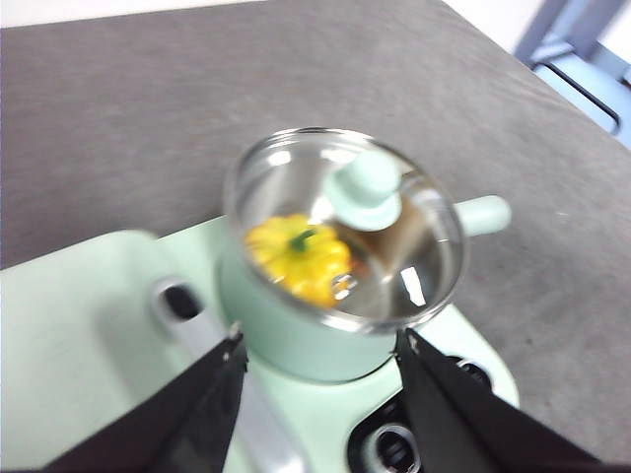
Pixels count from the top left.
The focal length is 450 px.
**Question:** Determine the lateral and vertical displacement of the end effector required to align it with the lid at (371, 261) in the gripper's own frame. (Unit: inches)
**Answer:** right: 1.6; down: 3.1

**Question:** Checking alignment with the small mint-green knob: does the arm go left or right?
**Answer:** right

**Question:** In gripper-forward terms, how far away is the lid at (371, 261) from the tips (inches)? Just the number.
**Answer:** 8.9

